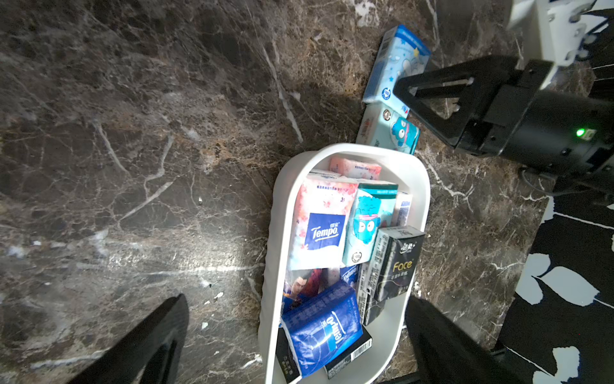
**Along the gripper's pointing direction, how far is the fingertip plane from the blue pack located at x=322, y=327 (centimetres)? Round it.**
About 6 centimetres.

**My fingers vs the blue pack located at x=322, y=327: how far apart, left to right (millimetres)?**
Right 19 millimetres.

